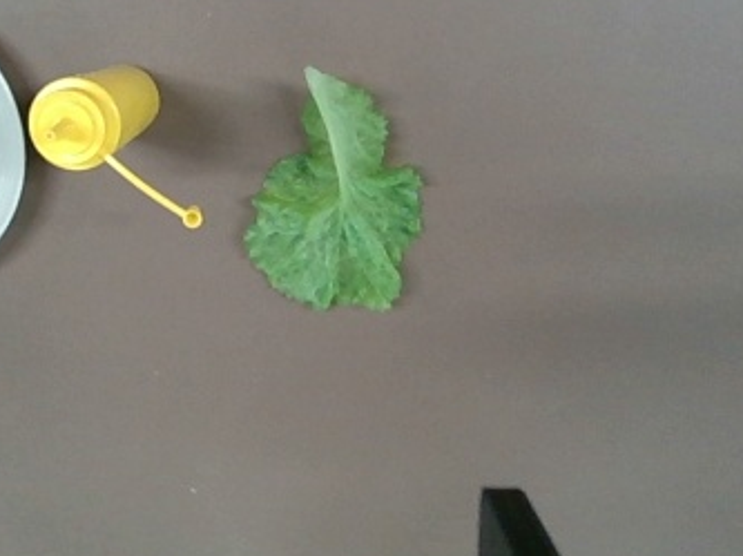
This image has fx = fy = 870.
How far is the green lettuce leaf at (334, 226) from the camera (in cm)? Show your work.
Physical span ≈ 13.7 cm
Endpoints: (304, 300), (380, 115)
Apparent span = sqrt((380 - 304)^2 + (300 - 115)^2) = 200 px
Distance = focal length * physical span / apparent span = 870 * 13.7 / 200 = 59.6 cm
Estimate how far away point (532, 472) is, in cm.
63.0
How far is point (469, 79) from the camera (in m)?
0.570
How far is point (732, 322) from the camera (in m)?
0.601
